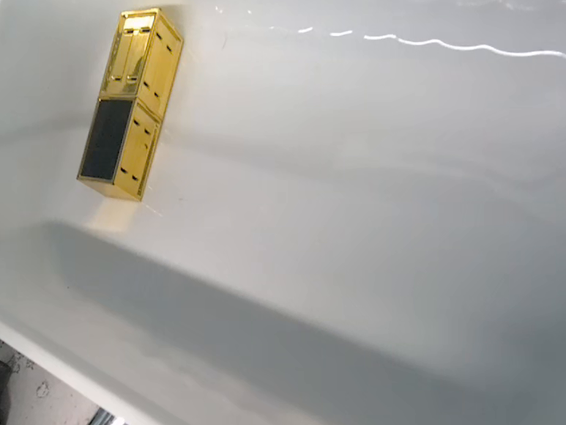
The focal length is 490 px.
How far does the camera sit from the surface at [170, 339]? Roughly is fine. 21 cm.
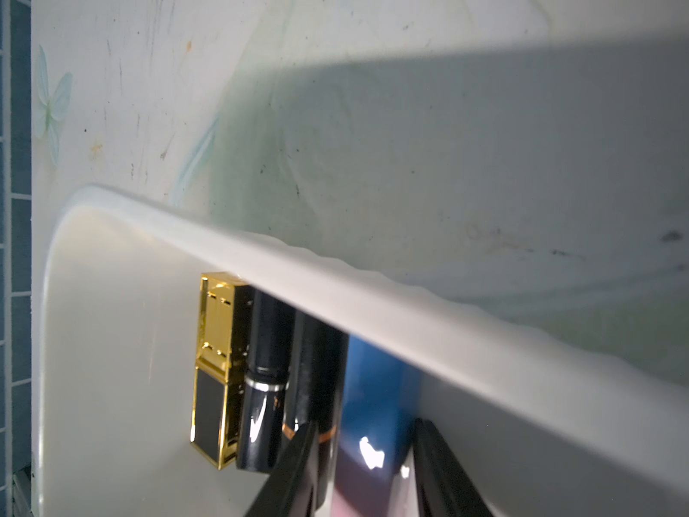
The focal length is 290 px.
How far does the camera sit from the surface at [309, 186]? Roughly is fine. 12 cm.
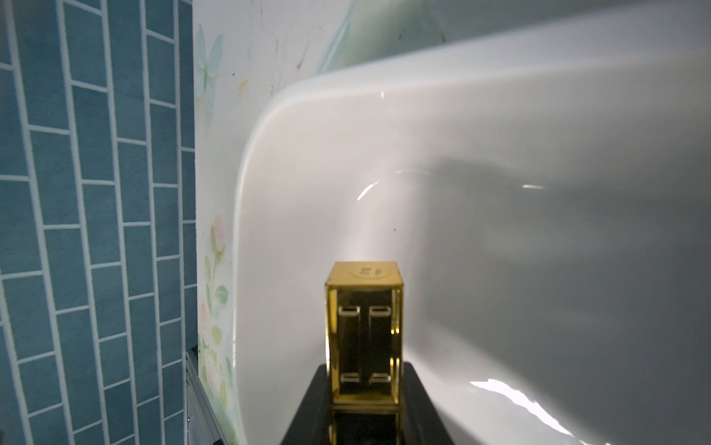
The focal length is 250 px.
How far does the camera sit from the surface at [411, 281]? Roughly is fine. 12 cm.
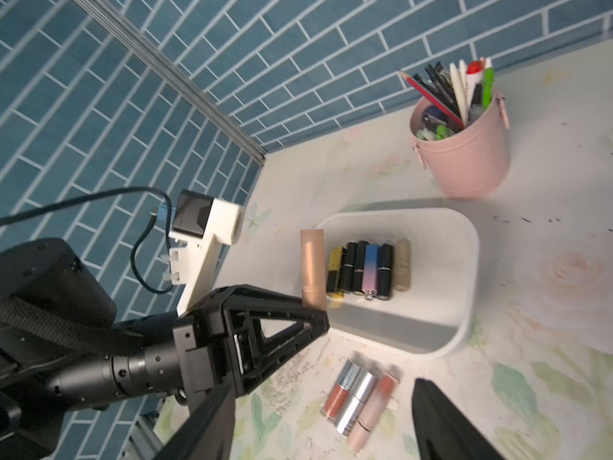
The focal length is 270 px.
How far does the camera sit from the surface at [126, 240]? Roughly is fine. 64 cm.
